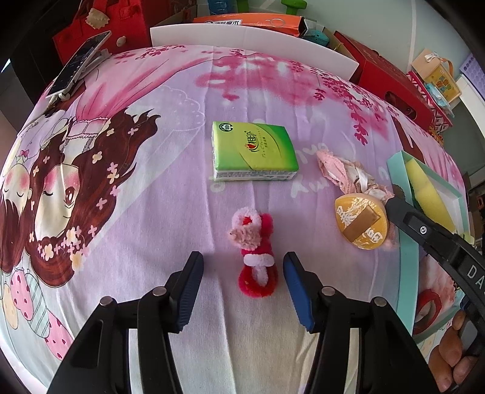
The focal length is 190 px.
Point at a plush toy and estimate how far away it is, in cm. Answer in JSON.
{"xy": [251, 230], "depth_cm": 10.9}
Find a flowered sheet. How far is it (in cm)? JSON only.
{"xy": [110, 192], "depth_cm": 12.8}
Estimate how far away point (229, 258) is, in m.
0.127
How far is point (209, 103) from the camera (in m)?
0.169
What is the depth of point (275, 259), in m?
0.131
